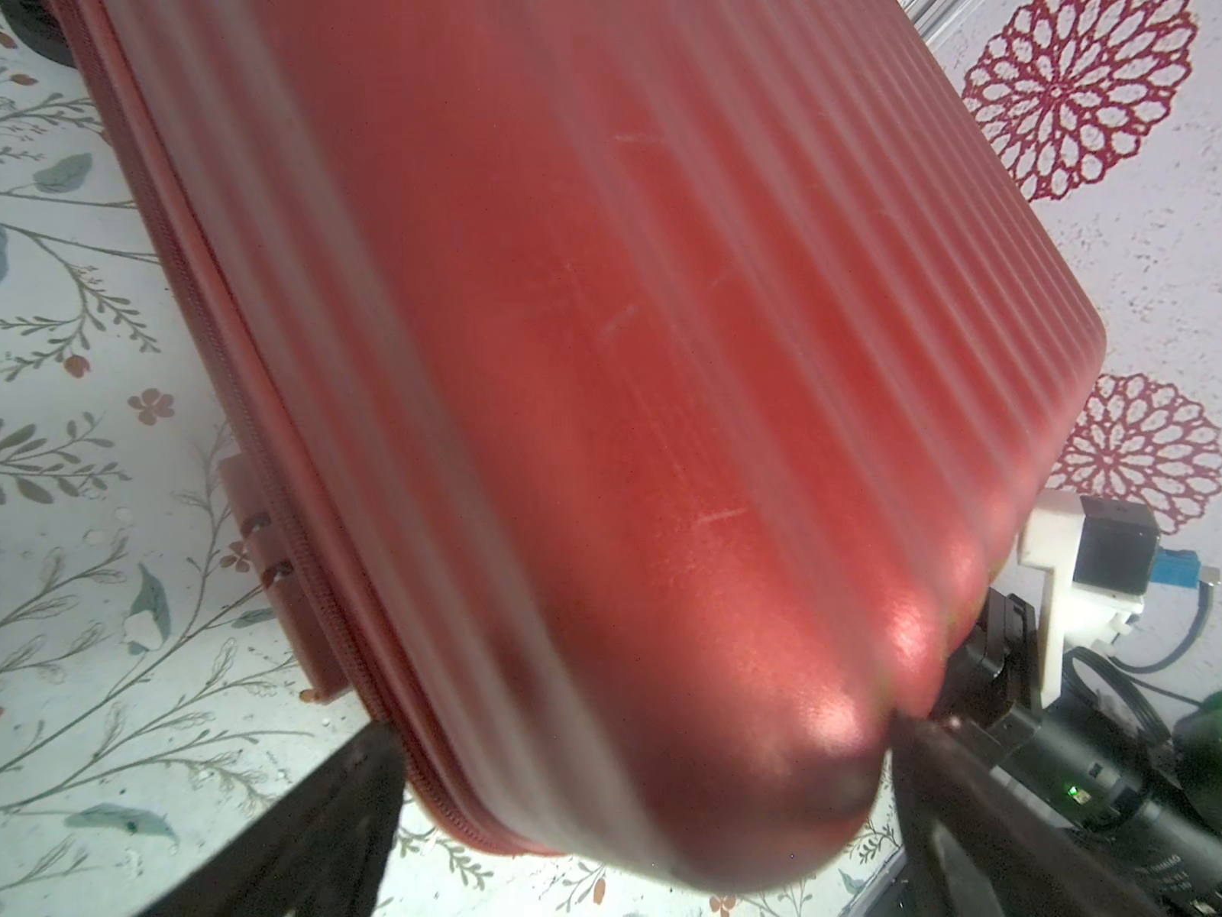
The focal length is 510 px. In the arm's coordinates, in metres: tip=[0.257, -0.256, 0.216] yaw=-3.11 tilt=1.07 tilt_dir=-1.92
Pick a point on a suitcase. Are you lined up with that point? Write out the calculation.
Suitcase: at (646, 326)
Spot straight below the gripper: (660, 744)
Offset right in the picture ≈ -0.024 m
Offset up in the picture ≈ 0.059 m
Picture right, in the arm's axes = (cos(yaw), sin(yaw)) = (cos(-3.11), sin(-3.11)) = (-1.000, -0.032)
Picture up, in the arm's axes = (-sin(yaw), cos(yaw)) = (0.032, -1.000)
Move = offset right × picture right + offset up × picture up = -0.024 × (-1.000, -0.032) + 0.059 × (0.032, -1.000) = (0.026, -0.058) m
Goal = tip + move = (0.257, -0.256) + (0.026, -0.058) = (0.283, -0.314) m
Length of the move = √(0.026² + (-0.058)²) = 0.064 m
Lined up (within 0.02 m)? 0.064 ≥ 0.02, so no
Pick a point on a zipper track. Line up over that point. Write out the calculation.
Zipper track: at (188, 297)
Spot straight below the gripper: (660, 744)
Offset right in the picture ≈ -0.094 m
Offset up in the picture ≈ 0.072 m
Picture right, in the arm's axes = (cos(yaw), sin(yaw)) = (cos(-3.11), sin(-3.11)) = (-1.000, -0.032)
Picture up, in the arm's axes = (-sin(yaw), cos(yaw)) = (0.032, -1.000)
Move = offset right × picture right + offset up × picture up = -0.094 × (-1.000, -0.032) + 0.072 × (0.032, -1.000) = (0.096, -0.069) m
Goal = tip + move = (0.257, -0.256) + (0.096, -0.069) = (0.353, -0.325) m
Length of the move = √(0.096² + (-0.069)²) = 0.118 m
Lined up before the move (within 0.02 m)? 0.118 ≥ 0.02, so no
